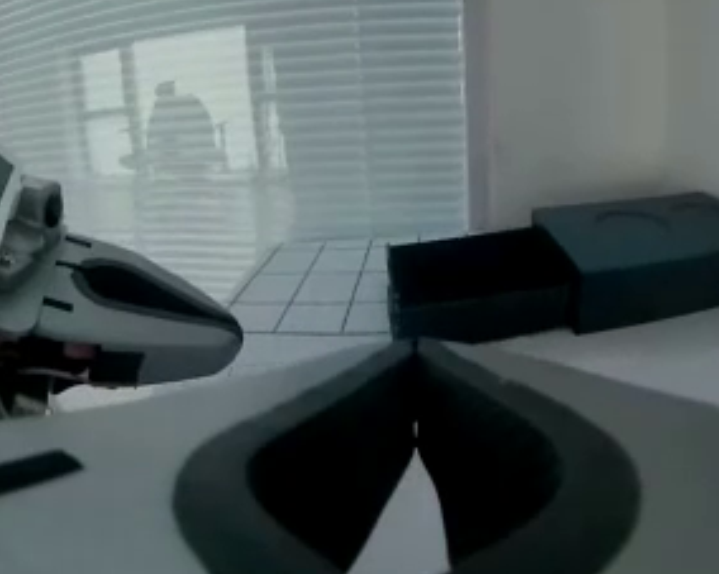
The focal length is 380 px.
Could you estimate how far the surface at (236, 115) is from the camera, in inches? Round it.
Answer:
20
Of the surface at (434, 56) and the surface at (636, 372), which is a longer way from the camera?
Answer:
surface at (434, 56)
What is the range offset of the surface at (115, 107) behind the surface at (416, 61), in inches? Round it.
Answer:
4
What distance is the surface at (105, 104) from the camera at, in inches? Round it.
Answer:
21
